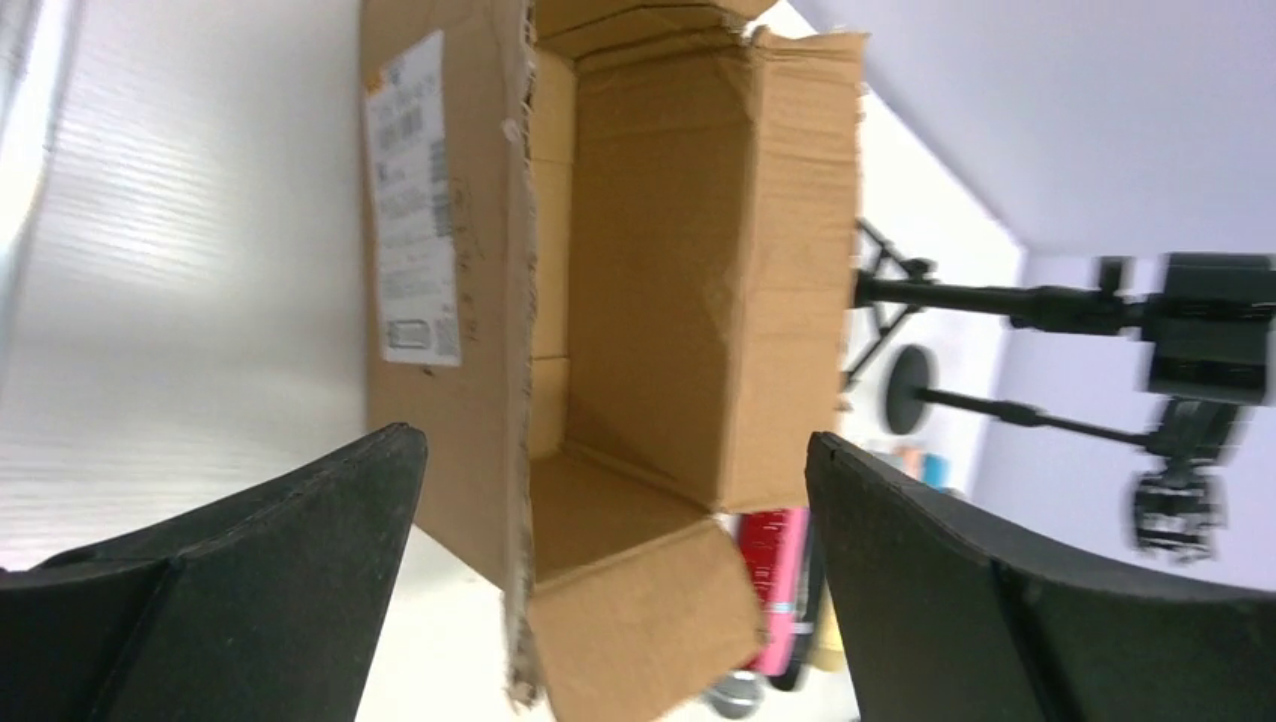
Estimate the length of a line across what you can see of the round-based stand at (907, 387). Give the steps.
True size ~ 10.6 cm
Edge pixels: (896, 434), (918, 346)
Apparent size = sqrt((918 - 896)**2 + (434 - 346)**2) = 91 px
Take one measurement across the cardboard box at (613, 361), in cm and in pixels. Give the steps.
True size ~ 23.7 cm
Edge pixels: (369, 361), (837, 361)
Apparent size = 837 - 369 = 468 px
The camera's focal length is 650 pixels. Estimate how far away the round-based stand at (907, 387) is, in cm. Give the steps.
Distance = focal length * true size / apparent size = 650 * 10.6 / 91 = 75.7 cm
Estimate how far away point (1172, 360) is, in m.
0.258
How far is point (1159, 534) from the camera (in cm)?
59.4
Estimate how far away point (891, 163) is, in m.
0.665
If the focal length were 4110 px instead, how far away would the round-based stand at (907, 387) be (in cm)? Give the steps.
Distance = focal length * true size / apparent size = 4110 * 10.6 / 91 = 478.7 cm
